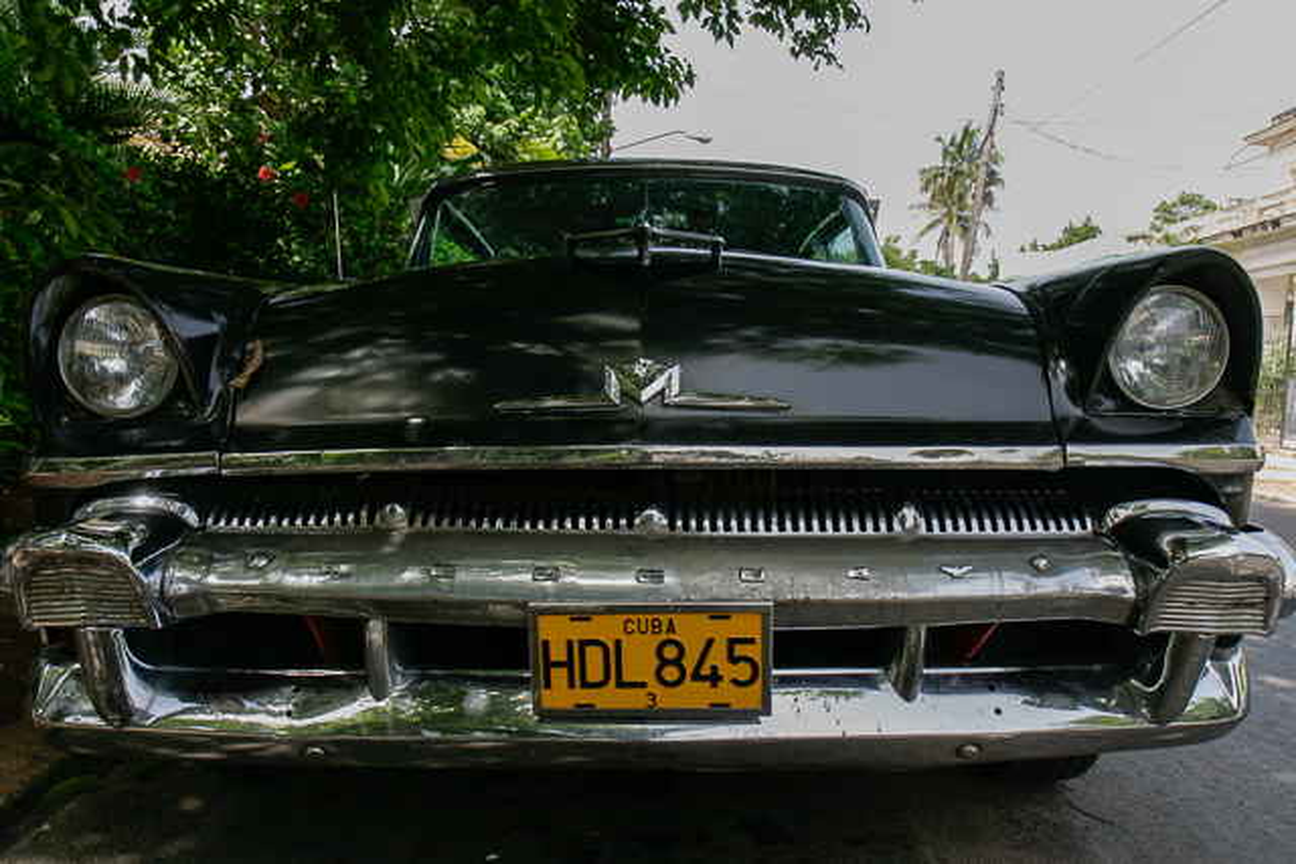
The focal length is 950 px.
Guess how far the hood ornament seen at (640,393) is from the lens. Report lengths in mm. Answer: Around 1403 mm.
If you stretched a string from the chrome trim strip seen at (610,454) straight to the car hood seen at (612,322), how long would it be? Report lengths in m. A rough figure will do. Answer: Just about 0.22 m.
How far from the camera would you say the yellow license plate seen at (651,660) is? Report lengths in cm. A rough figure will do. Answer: It's 130 cm away.
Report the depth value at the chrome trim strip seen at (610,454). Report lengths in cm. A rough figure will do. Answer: It's roughly 138 cm from the lens.
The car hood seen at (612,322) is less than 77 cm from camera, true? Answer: no
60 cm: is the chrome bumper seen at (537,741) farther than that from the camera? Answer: yes
